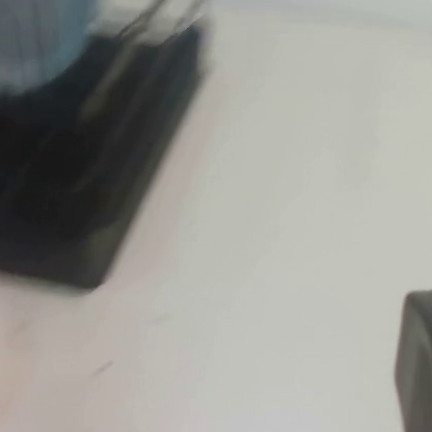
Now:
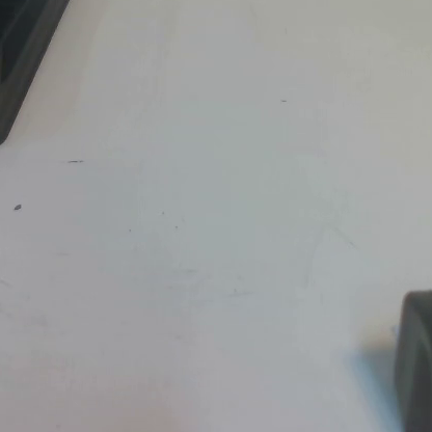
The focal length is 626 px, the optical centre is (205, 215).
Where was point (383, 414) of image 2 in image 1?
out of view
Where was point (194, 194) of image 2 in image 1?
[278, 375]
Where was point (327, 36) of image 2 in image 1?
[424, 198]
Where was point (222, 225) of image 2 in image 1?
[302, 418]
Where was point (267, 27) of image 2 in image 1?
[366, 178]
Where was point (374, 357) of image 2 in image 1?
out of view
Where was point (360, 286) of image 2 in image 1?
out of view
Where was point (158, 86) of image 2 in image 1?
[255, 236]
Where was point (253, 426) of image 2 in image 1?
out of view
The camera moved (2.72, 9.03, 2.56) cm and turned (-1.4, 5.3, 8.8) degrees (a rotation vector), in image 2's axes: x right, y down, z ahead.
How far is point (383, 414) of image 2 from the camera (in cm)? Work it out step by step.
In image 1: out of view, so can't triangulate
Depth by eye ~ 24.4 cm
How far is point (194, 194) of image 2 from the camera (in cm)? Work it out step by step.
In image 1: (278, 375)
Lens distortion: small
Corrected for the turn = (278, 375) rotated by (1.4, -5.3, -8.8) degrees = (242, 349)
Parallax in y = 349 - 194 = 155 px
Pixels from centre = 349 - 215 = 134 px
Depth = (focal length * move down - pixels from centre * move ahead) / parallax = (626 * 9.03 - 134 * 2.56) / 155 = (5652.78 - 343.04) / 155 = 5309.74 / 155 = 34.3 cm
